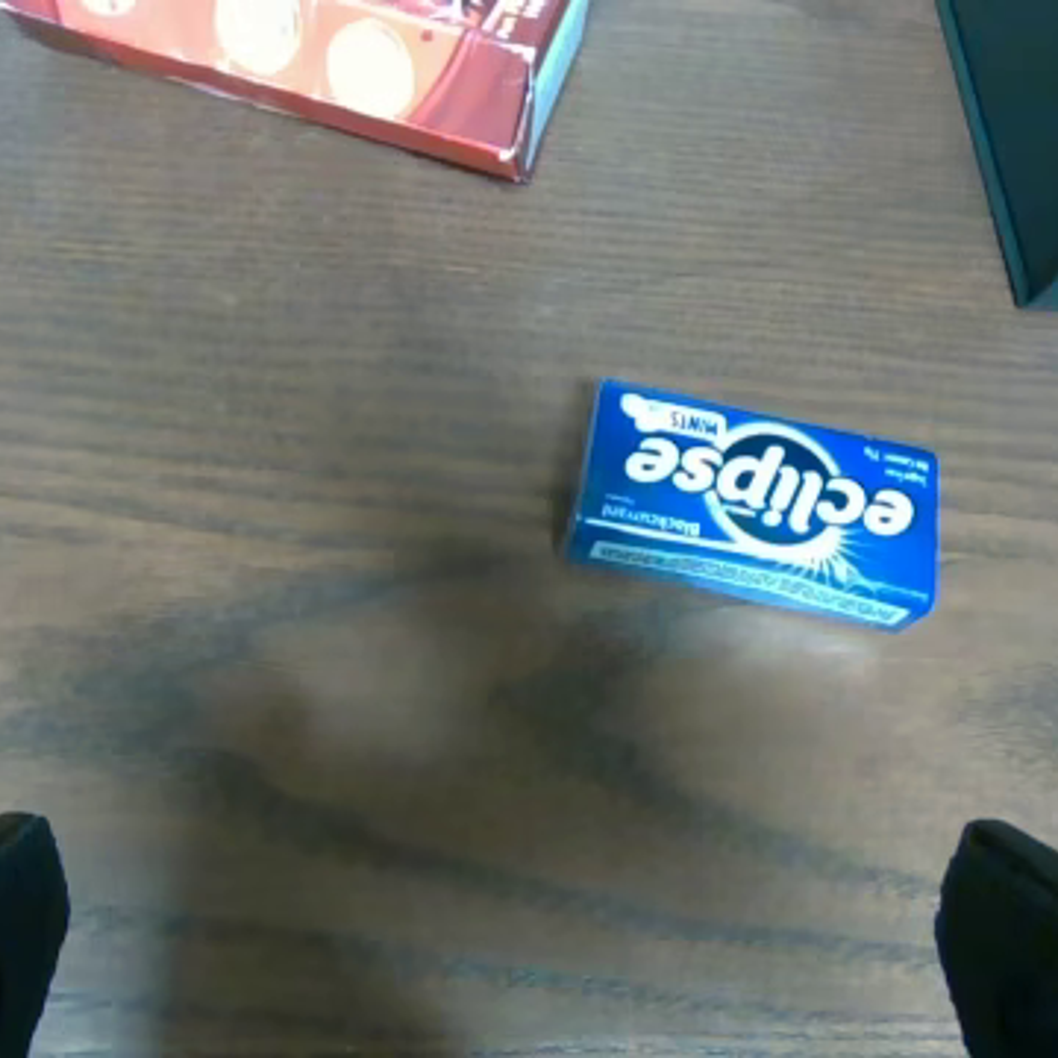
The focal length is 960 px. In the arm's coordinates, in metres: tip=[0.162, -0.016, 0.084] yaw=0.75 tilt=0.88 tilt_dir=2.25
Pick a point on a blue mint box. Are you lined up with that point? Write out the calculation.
Blue mint box: at (745, 504)
Spot straight below the gripper: (448, 912)
Error right in the picture ≈ 0.059 m
Error up in the picture ≈ 0.078 m
Picture right, in the arm's axes = (cos(yaw), sin(yaw)) = (cos(0.75), sin(0.75)) = (0.732, 0.682)
Picture up, in the arm's axes = (-sin(yaw), cos(yaw)) = (-0.682, 0.732)
Move = error right * picture right + error up * picture up = 0.059 * (0.732, 0.682) + 0.078 * (-0.682, 0.732) = (-0.010, 0.097) m
Target = tip + move = (0.162, -0.016) + (-0.010, 0.097) = (0.152, 0.081) m
Distance to move = sqrt((-0.010)^2 + 0.097^2) = 0.098 m
Lined up (within 0.02 m)? 0.098 >= 0.02, so no
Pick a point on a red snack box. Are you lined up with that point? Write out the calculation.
Red snack box: at (433, 74)
Spot straight below the gripper: (448, 912)
Error right in the picture ≈ -0.009 m
Error up in the picture ≈ 0.184 m
Picture right, in the arm's axes = (cos(yaw), sin(yaw)) = (cos(0.75), sin(0.75)) = (0.732, 0.682)
Picture up, in the arm's axes = (-sin(yaw), cos(yaw)) = (-0.682, 0.732)
Move = error right * picture right + error up * picture up = -0.009 * (0.732, 0.682) + 0.184 * (-0.682, 0.732) = (-0.132, 0.129) m
Target = tip + move = (0.162, -0.016) + (-0.132, 0.129) = (0.030, 0.113) m
Distance to move = sqrt((-0.132)^2 + 0.129^2) = 0.185 m
Lined up (within 0.02 m)? 0.185 >= 0.02, so no
